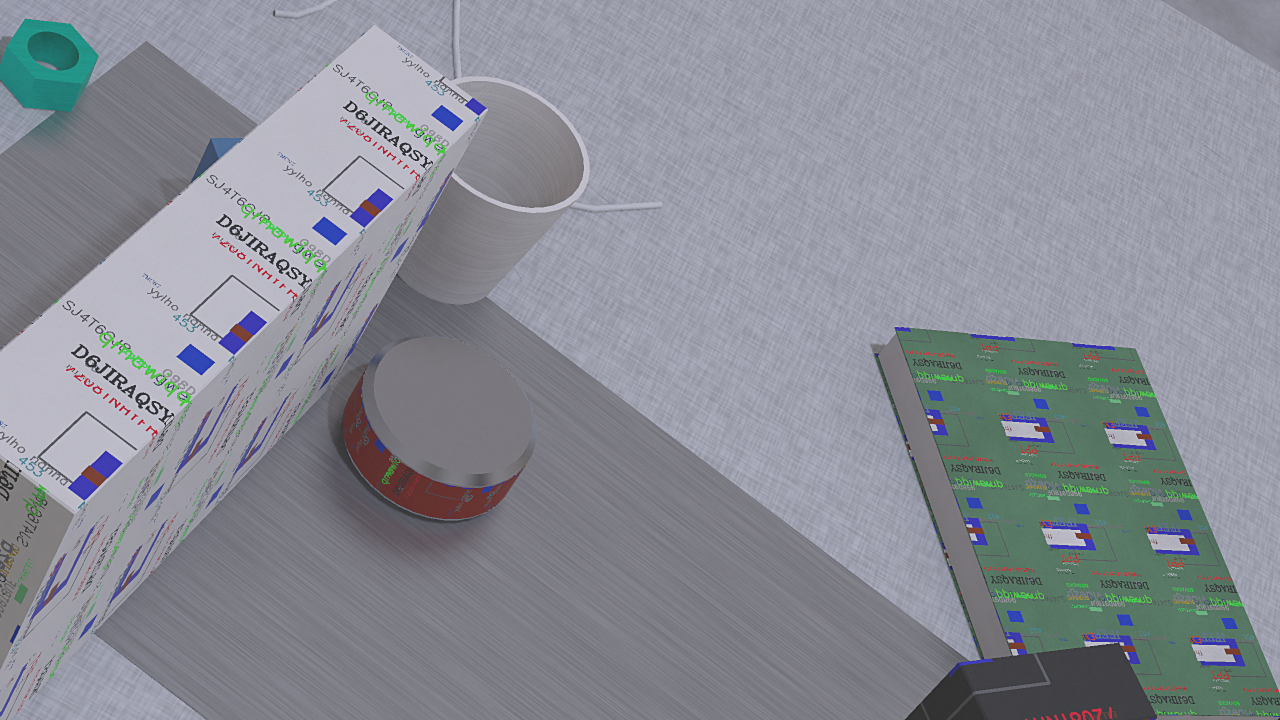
Taking depth into account, the nut at 53,51 and the cup at 507,170 are 22 cm apart.
The cup at 507,170 is at a depth of 133 cm.
From the viewpoint of this photo, the nut at 53,51 is 130 cm away.
By my estimate, the spot at 655,332 is 136 cm from the camera.
